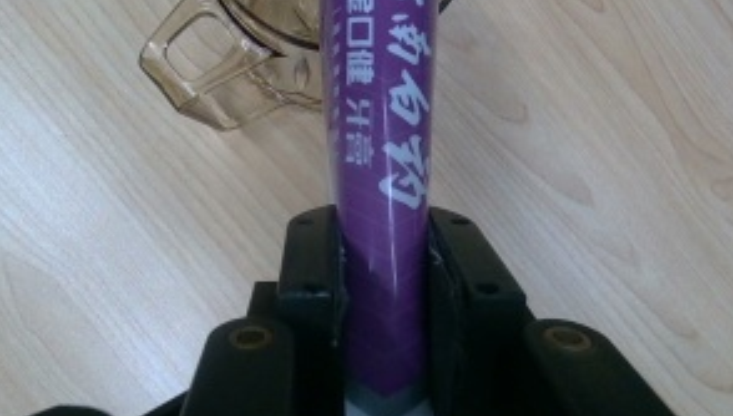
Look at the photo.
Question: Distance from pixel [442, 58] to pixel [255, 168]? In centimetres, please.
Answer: 10.0 cm

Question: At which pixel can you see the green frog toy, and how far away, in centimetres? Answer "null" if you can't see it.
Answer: null

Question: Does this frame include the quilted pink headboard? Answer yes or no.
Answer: No

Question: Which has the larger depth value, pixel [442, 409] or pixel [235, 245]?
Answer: Pixel [235, 245]

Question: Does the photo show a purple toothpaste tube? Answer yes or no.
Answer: Yes

